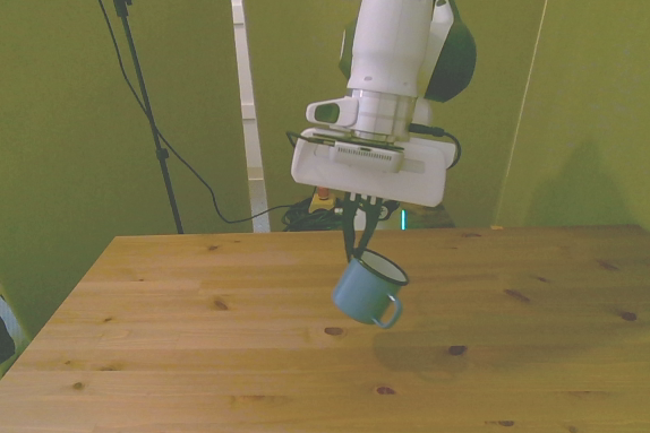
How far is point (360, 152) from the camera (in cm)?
56.4
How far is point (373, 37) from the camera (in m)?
0.50
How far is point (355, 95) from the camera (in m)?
0.53
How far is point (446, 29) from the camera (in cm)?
57.3
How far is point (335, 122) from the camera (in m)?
0.54
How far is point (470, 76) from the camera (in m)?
0.59
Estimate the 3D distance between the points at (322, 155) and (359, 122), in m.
0.07
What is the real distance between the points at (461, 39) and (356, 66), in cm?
15.4
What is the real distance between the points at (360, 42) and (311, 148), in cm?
13.5
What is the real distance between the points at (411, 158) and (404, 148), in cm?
1.5
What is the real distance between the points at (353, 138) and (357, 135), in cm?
0.6
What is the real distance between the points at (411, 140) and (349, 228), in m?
0.14
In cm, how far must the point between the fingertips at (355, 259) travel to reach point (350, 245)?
2.6
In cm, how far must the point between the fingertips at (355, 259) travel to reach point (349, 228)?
4.9
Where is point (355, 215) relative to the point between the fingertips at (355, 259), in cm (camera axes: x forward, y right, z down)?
-3.2, -0.3, -5.9
